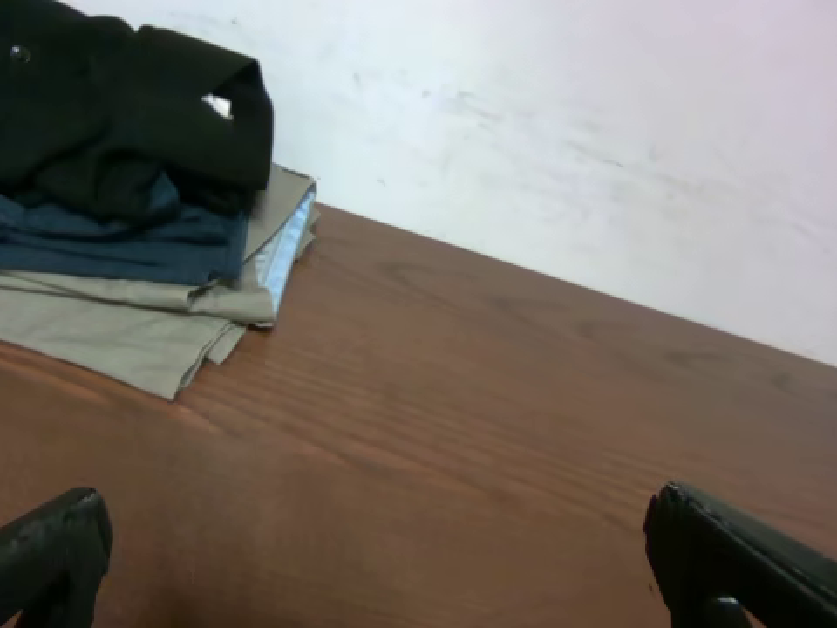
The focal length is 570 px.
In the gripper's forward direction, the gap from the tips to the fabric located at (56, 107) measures 12 in.
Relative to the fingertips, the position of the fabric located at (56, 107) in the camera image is higher.
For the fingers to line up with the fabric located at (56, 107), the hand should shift 8 in left.
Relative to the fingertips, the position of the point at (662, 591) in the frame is lower.
